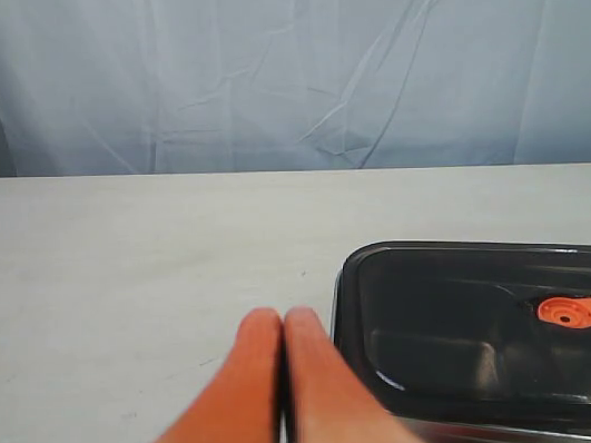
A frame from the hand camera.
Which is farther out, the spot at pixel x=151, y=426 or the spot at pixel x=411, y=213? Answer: the spot at pixel x=411, y=213
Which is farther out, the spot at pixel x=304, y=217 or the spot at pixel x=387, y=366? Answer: the spot at pixel x=304, y=217
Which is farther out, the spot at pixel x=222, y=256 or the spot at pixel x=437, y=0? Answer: the spot at pixel x=437, y=0
